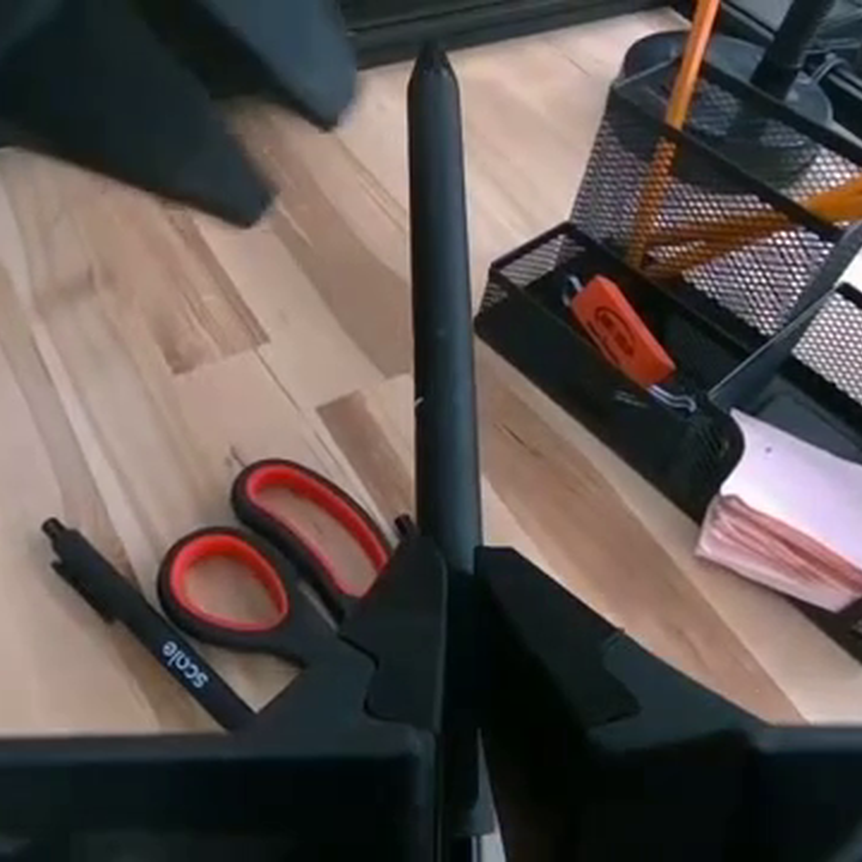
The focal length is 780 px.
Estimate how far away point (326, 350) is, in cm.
33.2
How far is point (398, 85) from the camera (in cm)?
46.2
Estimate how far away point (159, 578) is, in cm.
25.5
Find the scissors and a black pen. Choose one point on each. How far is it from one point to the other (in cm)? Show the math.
Scissors: pixel (271, 551), depth ≈ 26.5 cm
Black pen: pixel (85, 571), depth ≈ 25.5 cm
Difference across the image ≈ 6.0 cm
Depth difference = 26.5 - 25.5 = 1.0 cm
Distance = √(difference across the image² + depth difference²) = √(6.0² + 1.0²) = 6.1 cm
